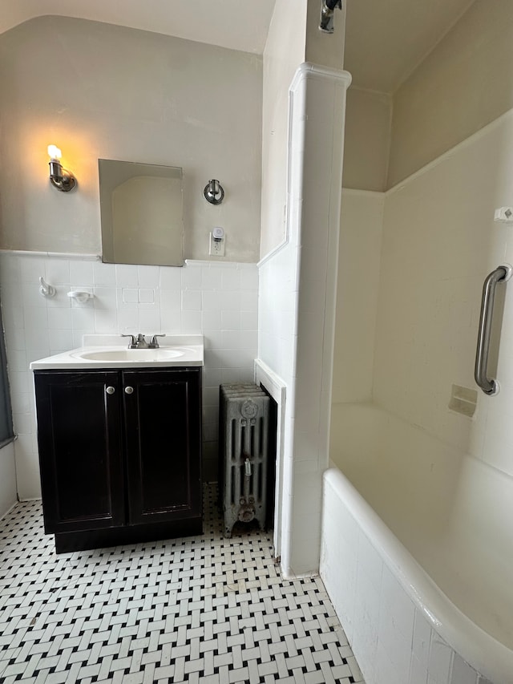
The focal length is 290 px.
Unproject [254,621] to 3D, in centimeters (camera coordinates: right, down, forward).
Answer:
(-1, 103, 108)

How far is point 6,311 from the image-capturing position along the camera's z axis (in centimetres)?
162

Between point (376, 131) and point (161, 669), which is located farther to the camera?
point (376, 131)

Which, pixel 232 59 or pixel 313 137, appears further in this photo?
pixel 232 59

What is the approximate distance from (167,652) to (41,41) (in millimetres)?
2787

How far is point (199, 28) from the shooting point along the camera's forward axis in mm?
1569

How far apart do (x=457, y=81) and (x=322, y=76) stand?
91 cm

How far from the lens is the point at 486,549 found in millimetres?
1128

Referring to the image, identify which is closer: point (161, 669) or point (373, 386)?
point (161, 669)

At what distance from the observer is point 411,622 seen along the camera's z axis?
2.32ft

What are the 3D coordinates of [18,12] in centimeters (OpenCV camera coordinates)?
(-119, -165, 146)

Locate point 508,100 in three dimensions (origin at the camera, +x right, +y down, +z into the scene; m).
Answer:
(1.04, -1.00, 1.20)

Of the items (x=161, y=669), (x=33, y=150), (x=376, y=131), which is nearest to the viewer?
(x=161, y=669)

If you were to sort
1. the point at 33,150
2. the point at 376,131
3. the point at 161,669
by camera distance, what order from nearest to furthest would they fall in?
the point at 161,669 → the point at 33,150 → the point at 376,131

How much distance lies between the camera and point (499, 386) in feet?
3.96

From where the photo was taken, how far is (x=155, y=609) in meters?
1.11

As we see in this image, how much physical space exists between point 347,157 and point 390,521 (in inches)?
82.9

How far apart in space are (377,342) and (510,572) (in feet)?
4.17

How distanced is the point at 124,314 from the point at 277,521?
1376 mm

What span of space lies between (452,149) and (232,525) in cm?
217

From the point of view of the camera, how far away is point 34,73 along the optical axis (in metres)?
1.53

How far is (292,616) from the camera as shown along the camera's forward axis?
1101mm

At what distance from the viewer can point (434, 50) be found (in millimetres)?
1554
